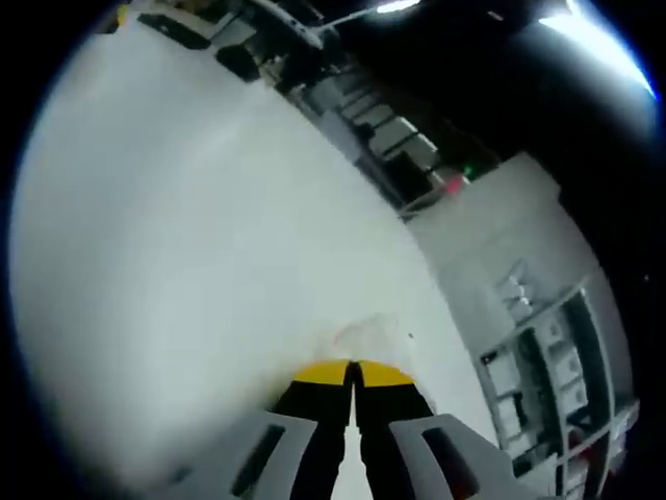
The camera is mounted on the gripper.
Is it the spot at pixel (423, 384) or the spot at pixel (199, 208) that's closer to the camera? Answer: spot at pixel (199, 208)
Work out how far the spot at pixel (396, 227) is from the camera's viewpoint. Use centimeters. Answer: 62.6
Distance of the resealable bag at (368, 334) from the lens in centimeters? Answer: 17.2
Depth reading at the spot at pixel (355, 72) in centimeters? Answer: 373.5
